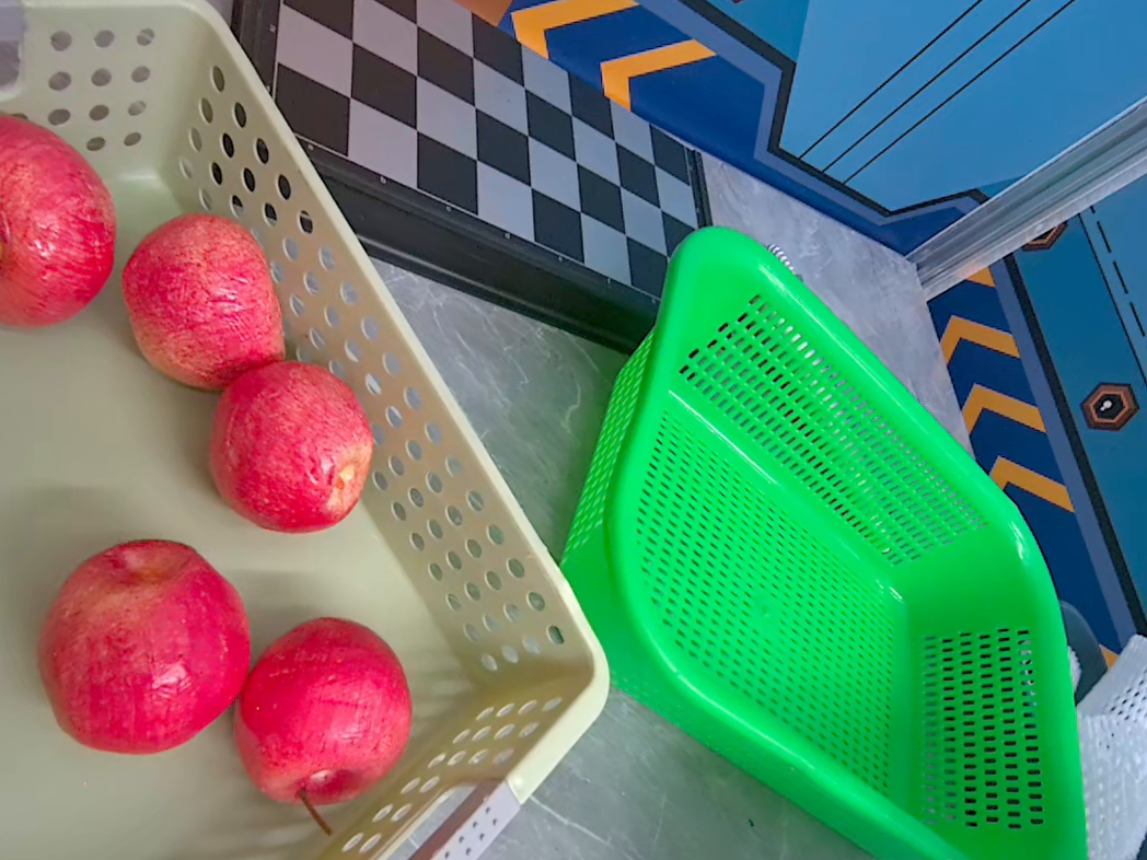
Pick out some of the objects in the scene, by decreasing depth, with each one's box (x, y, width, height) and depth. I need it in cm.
1. red apple: [123, 213, 162, 178]; 26.4 cm
2. red apple: [210, 362, 163, 171]; 26.4 cm
3. red apple: [235, 618, 177, 187]; 24.2 cm
4. red apple: [38, 541, 213, 213]; 21.7 cm

